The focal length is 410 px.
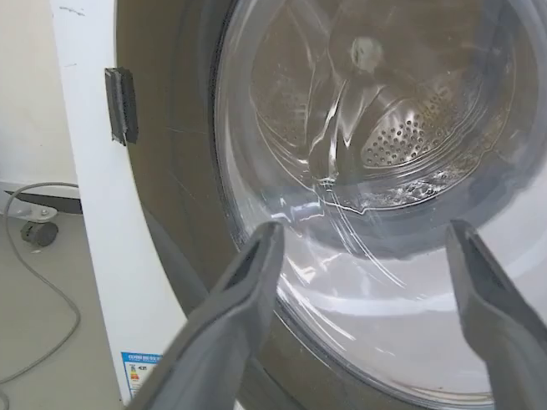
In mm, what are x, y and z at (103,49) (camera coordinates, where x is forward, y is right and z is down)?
(380, -140, -130)

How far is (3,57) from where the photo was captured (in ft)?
3.115

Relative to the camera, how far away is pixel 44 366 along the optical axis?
72.5cm

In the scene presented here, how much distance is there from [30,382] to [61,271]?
0.914 feet

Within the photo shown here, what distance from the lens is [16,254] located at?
0.985m

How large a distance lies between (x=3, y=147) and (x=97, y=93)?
79.0cm

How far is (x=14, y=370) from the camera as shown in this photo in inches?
28.37

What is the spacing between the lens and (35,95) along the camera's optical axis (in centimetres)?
98.5

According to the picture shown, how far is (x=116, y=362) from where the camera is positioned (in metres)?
0.577

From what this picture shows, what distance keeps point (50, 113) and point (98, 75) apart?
69.5 cm

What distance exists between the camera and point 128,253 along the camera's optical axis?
483mm

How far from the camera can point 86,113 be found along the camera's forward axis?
16.19 inches

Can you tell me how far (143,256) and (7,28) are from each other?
0.704m

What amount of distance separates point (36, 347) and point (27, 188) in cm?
46.4

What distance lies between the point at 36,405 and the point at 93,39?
0.549 m

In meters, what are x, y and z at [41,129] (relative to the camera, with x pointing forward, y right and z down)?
(1.024, -0.500, -0.164)

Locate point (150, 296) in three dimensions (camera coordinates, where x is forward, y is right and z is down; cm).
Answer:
(51.1, -13.8, 10.6)

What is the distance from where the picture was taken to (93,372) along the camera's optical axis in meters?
0.714
